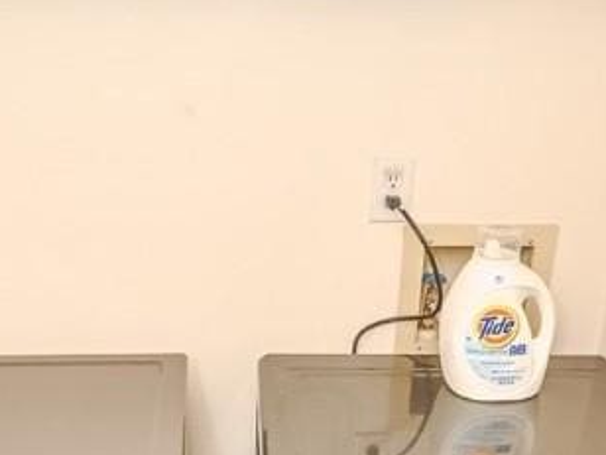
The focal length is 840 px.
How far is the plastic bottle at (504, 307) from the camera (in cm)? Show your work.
Edges: (496, 231), (496, 403)
Actual span: about 27.7 cm
Apparent span = 403 - 231 = 172 px
Distance from the camera = focal length * actual span / apparent span = 840 * 27.7 / 172 = 135.3 cm
